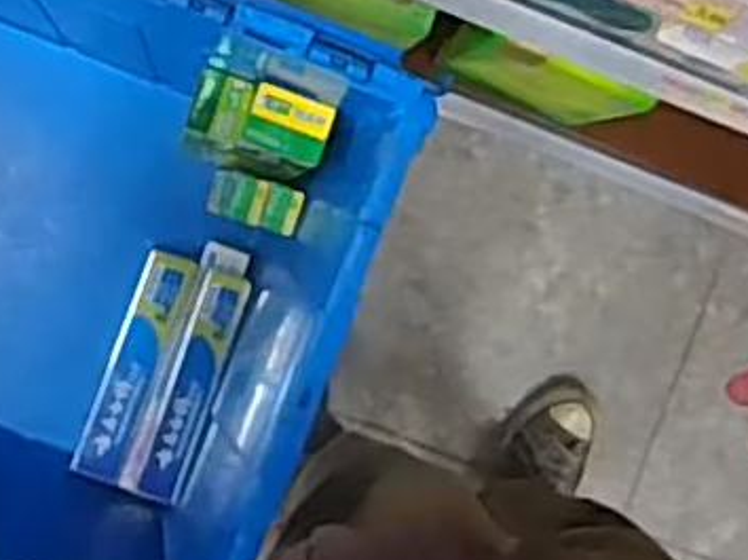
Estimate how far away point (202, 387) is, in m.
0.959
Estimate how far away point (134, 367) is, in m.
0.994
